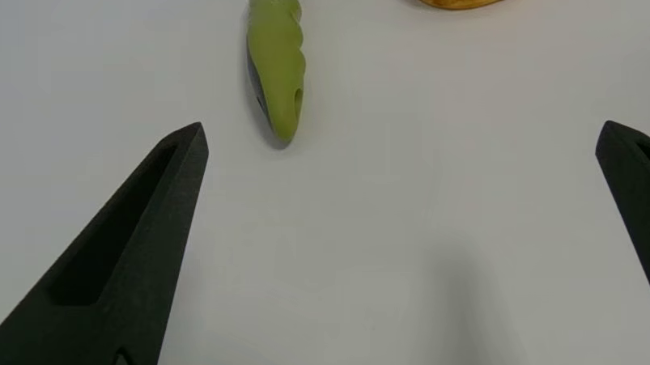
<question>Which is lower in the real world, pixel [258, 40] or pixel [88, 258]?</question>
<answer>pixel [258, 40]</answer>
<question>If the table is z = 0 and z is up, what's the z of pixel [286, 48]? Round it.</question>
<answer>roughly 0.03 m</answer>
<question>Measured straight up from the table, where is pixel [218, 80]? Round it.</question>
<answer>roughly 0.00 m</answer>
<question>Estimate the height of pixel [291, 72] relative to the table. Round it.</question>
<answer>roughly 0.02 m</answer>
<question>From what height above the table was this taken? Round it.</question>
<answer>roughly 0.17 m</answer>
